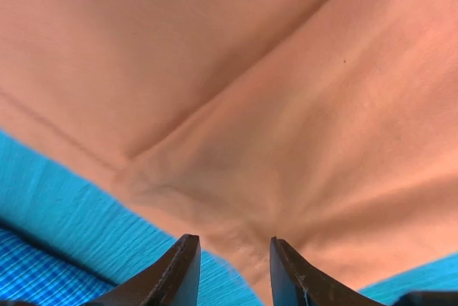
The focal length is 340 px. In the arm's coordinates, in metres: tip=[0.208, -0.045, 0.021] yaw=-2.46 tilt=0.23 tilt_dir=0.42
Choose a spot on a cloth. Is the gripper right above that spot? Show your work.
Cloth: pixel (339, 124)
Going straight down, the gripper lands at: (240, 217)
Error right in the picture ~ 0.034 m
Error up in the picture ~ 0.058 m
Picture right, in the arm's axes = (cos(yaw), sin(yaw)) = (cos(-2.46), sin(-2.46)) = (-0.777, -0.630)
Picture up, in the arm's axes = (-sin(yaw), cos(yaw)) = (0.630, -0.777)
Move = error right * picture right + error up * picture up = 0.034 * (-0.777, -0.630) + 0.058 * (0.630, -0.777) = (0.010, -0.066) m
Goal = tip + move = (0.208, -0.045) + (0.010, -0.066) = (0.218, -0.111) m
Length of the move = sqrt(0.010**2 + (-0.066)**2) = 0.067 m
Lined up (within 0.02 m)? 0.067 >= 0.02, so no
